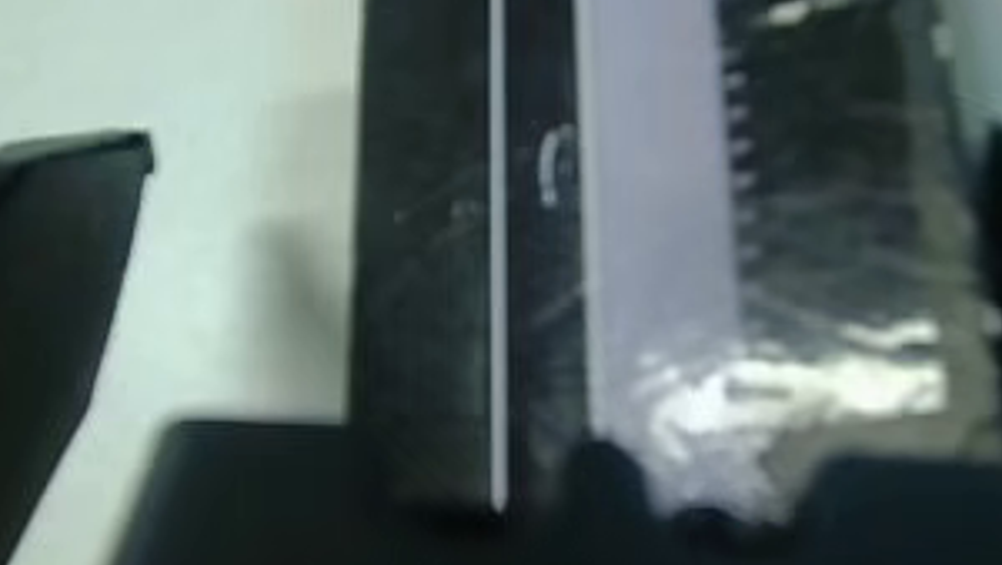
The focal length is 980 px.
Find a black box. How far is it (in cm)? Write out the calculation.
Pixel: (666, 222)
Endpoints: (361, 94), (936, 9)
Size in pixels = √((936 - 361)² + (94 - 9)²) = 581 px
Real size ≈ 5.9 cm
Depth = focal length · real size / size in pixels = 980 · 5.9 / 581 = 10.0 cm
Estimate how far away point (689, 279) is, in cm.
8.8
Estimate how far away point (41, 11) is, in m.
0.141
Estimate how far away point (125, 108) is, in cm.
13.5
